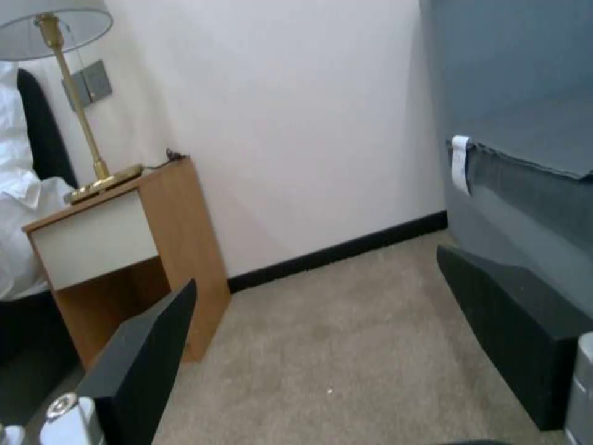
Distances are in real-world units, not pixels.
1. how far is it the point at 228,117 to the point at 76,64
56.3 centimetres
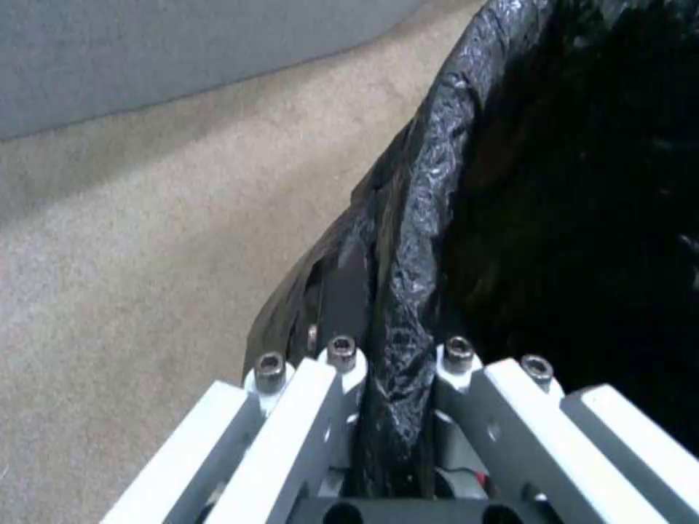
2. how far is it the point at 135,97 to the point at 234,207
17.3 centimetres
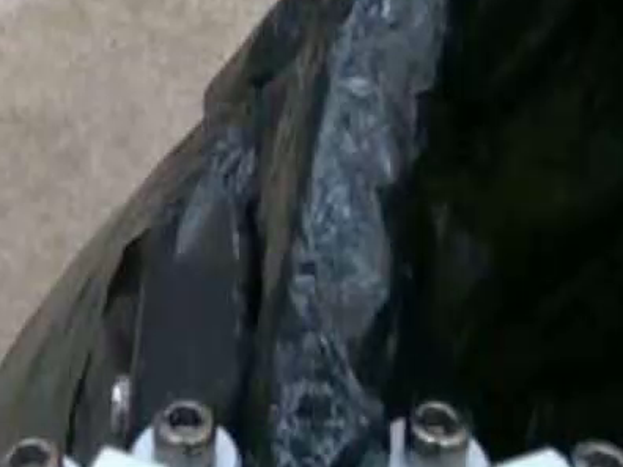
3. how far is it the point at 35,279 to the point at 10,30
13.7 centimetres
